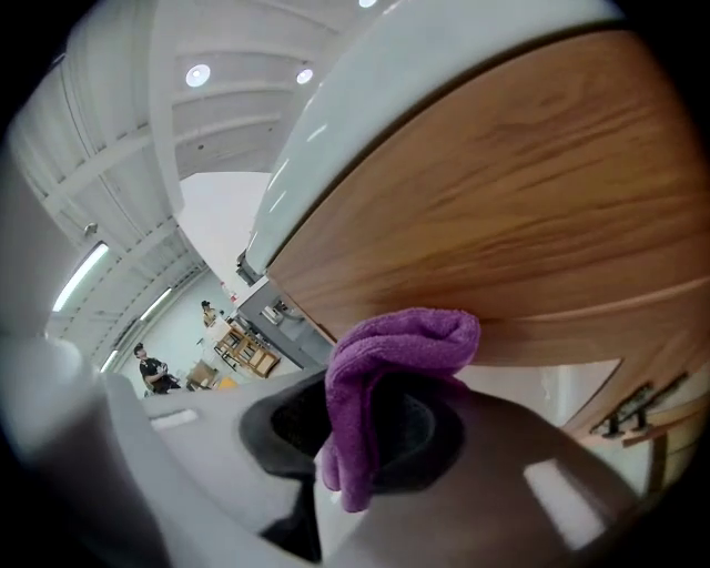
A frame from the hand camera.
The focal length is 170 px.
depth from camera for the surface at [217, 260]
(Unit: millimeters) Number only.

2244

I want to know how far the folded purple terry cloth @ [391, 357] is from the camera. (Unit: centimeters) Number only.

7.1

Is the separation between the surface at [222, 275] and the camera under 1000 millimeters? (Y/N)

N.

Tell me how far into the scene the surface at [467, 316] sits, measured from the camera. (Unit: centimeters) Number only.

7.2

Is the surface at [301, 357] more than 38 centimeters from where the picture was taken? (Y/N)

Y.

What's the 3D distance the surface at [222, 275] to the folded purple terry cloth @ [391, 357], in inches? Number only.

119.5

